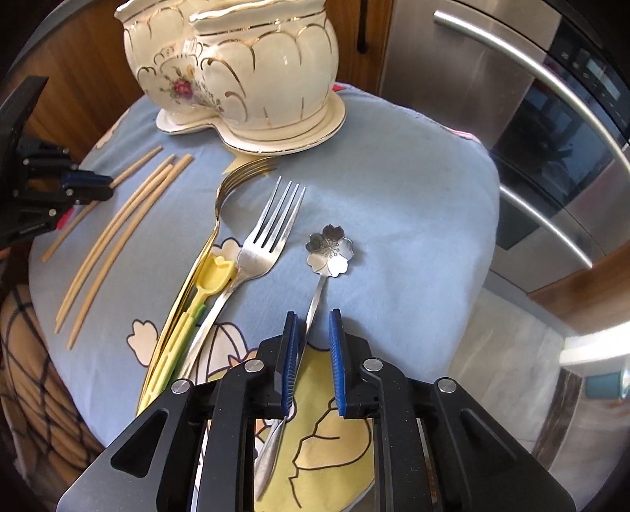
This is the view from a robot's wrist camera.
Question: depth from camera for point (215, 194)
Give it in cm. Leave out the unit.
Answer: 15.9

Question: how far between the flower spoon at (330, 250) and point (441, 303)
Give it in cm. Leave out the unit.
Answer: 7.4

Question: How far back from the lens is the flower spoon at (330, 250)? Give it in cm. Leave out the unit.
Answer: 14.0

